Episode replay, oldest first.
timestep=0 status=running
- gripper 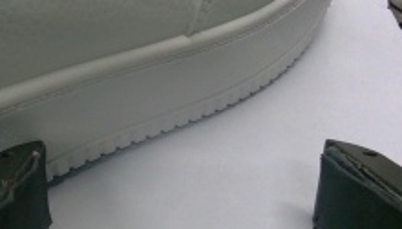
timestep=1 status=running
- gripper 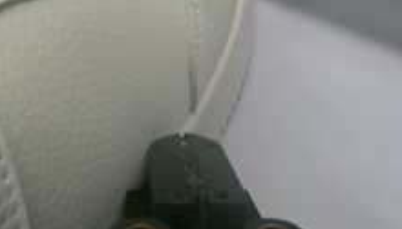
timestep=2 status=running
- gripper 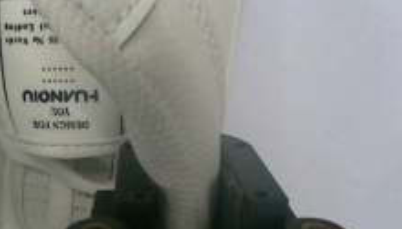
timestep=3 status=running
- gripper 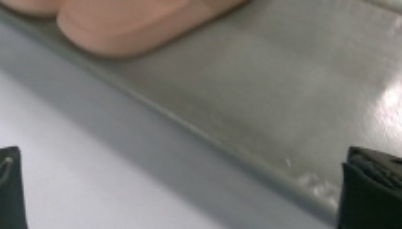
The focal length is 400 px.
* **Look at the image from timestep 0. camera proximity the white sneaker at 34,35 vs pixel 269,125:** the white sneaker at 34,35
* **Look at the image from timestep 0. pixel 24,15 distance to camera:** 7.9cm
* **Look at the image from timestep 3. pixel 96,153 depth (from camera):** 26.9cm
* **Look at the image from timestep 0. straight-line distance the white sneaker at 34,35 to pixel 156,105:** 4.5cm
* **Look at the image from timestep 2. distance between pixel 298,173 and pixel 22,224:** 10.9cm
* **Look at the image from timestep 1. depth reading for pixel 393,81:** 15.7cm
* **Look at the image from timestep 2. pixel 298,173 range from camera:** 15.8cm
